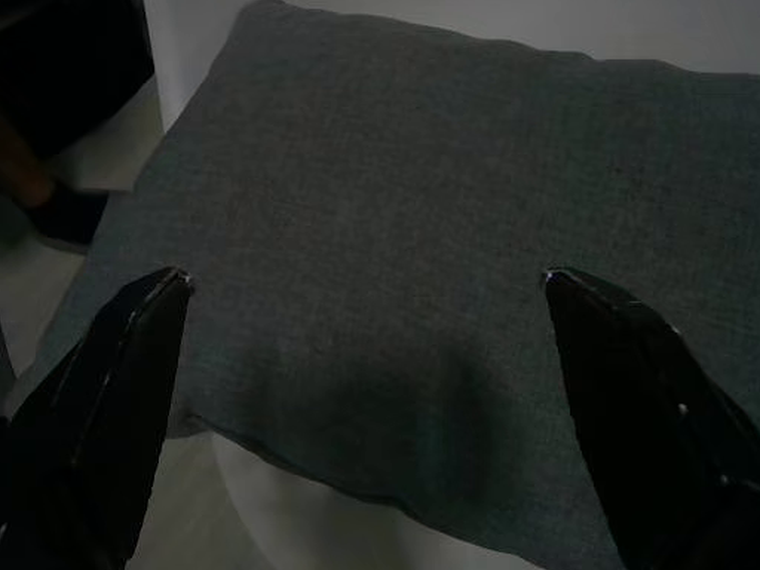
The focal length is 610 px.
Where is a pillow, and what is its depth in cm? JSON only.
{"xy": [441, 254], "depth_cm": 23.8}
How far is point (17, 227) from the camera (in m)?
0.927
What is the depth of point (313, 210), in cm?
25.9
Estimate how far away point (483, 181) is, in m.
0.246
